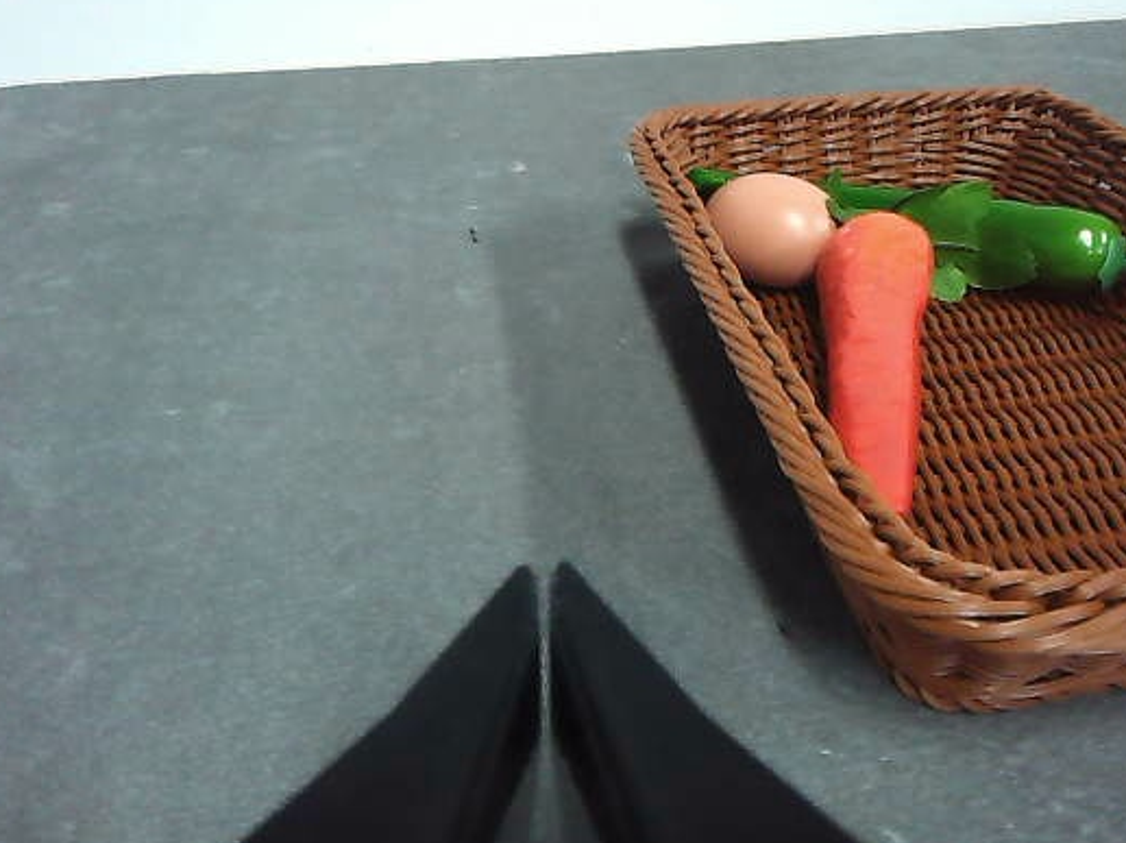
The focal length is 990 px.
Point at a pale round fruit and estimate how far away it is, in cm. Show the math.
Position in the image: (772, 227)
Opposite edges: (752, 175), (805, 281)
Apparent size = √((805 − 752)² + (281 − 175)²) = 119 px
True size ≈ 4.6 cm
Depth = focal length × true size ÷ apparent size = 990 × 4.6 ÷ 119 = 38.3 cm
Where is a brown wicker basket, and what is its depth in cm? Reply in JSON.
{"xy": [965, 591], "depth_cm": 19.3}
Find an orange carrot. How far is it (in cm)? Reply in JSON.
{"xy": [878, 340], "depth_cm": 30.9}
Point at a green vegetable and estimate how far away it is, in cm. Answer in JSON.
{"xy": [1018, 236], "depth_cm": 37.1}
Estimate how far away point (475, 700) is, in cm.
8.8
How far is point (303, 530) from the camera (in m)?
0.308
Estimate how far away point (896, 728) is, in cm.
24.3
